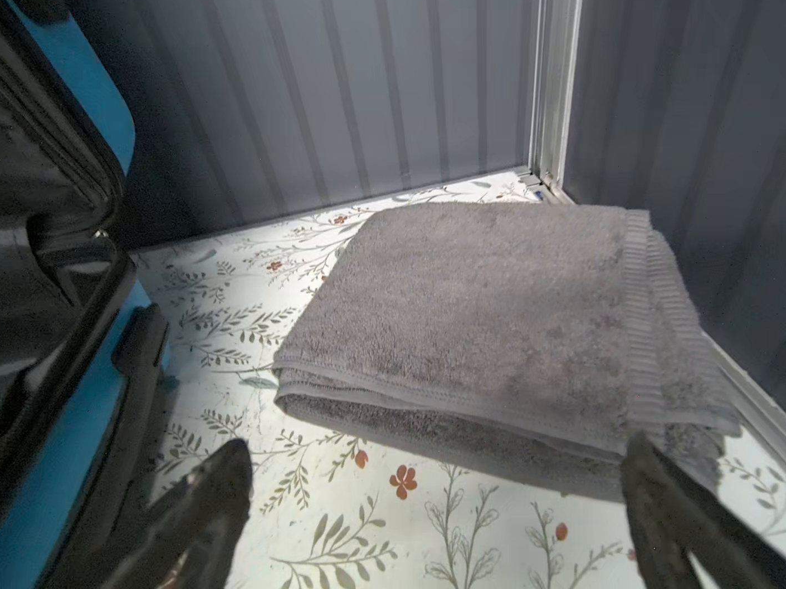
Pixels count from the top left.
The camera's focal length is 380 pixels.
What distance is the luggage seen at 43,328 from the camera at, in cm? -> The depth is 29.5 cm.
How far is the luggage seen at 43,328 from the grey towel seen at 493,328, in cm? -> My estimate is 35.1 cm.
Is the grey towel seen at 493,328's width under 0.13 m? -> No
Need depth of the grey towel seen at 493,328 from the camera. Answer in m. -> Somewhere near 0.260 m.
